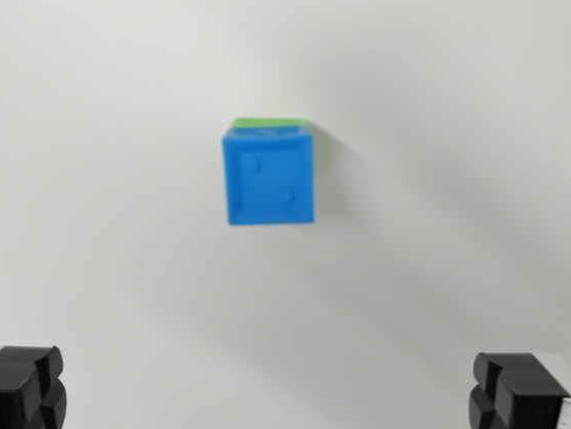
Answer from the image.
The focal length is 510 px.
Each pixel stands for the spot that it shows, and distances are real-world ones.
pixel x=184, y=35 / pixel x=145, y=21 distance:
3.0 centimetres
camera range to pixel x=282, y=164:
30.9 centimetres
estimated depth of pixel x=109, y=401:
46.5 centimetres
